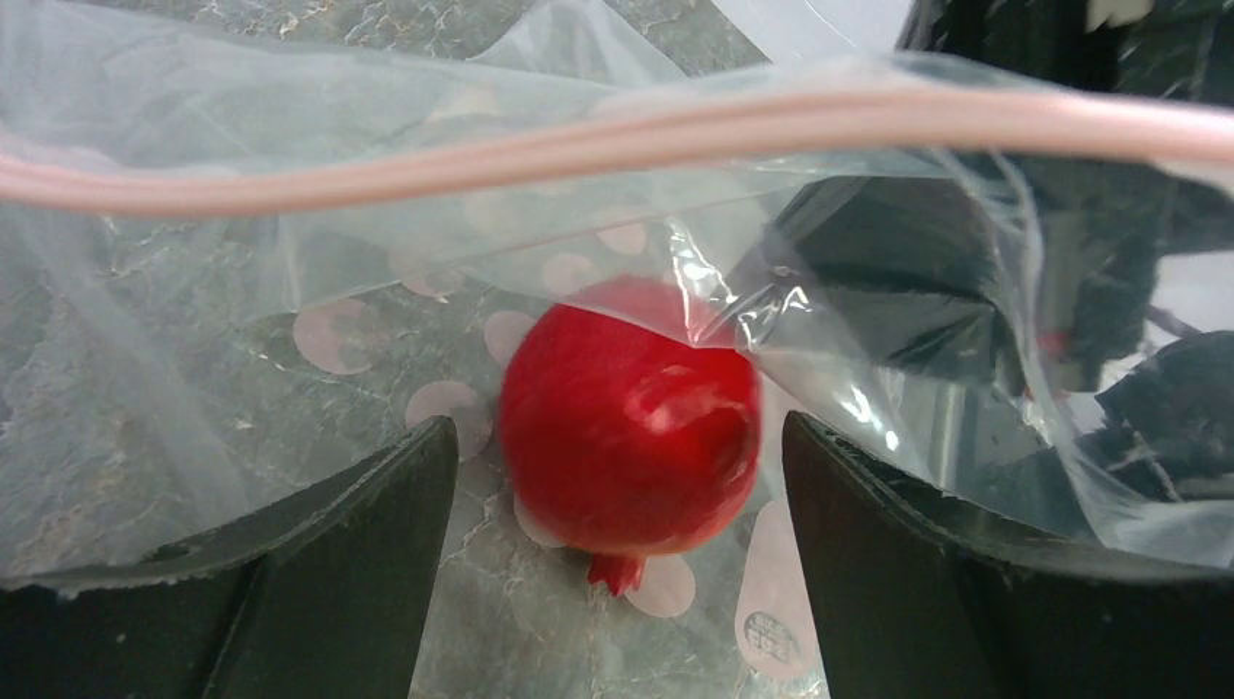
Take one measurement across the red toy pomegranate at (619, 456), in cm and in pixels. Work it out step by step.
True size: about 6.6 cm
Endpoints: (500, 424), (751, 493)
Apparent size = sqrt((751 - 500)^2 + (493 - 424)^2) = 260 px
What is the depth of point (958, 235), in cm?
14.1
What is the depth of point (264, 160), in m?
0.20
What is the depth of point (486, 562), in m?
0.17
